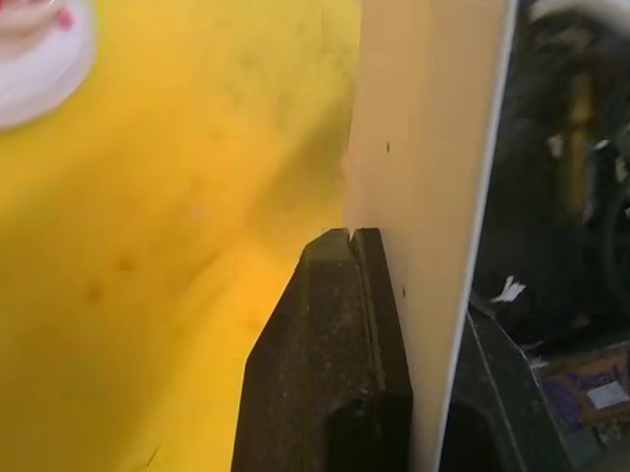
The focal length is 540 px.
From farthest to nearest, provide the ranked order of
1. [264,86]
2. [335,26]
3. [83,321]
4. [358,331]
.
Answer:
[335,26] > [264,86] > [83,321] > [358,331]

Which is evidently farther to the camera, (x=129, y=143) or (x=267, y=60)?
(x=267, y=60)

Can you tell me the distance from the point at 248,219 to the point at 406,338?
175mm

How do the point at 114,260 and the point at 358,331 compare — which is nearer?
the point at 358,331

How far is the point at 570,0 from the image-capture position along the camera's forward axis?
214 mm

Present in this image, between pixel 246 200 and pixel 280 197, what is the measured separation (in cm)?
2.2

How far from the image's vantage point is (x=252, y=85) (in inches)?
10.99

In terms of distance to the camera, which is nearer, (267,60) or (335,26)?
(267,60)

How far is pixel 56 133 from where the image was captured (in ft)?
0.617

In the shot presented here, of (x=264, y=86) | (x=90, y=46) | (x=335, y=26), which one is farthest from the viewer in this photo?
(x=335, y=26)

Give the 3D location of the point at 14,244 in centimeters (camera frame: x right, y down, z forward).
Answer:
(-9.0, 0.2, 16.1)

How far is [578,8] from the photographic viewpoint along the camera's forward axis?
0.688 ft

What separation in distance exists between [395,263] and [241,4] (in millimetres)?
279

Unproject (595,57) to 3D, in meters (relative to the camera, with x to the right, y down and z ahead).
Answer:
(0.105, -0.067, 0.195)

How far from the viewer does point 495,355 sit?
66 mm

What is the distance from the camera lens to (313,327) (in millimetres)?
66

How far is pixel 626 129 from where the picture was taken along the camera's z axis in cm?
20.8

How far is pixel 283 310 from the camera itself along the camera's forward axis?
71mm

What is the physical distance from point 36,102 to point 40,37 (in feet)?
0.074

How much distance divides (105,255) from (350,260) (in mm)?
127

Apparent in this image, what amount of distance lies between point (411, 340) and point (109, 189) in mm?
158

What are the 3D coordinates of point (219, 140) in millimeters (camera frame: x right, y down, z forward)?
(-43, -43, 243)

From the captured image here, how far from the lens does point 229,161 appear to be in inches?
9.51
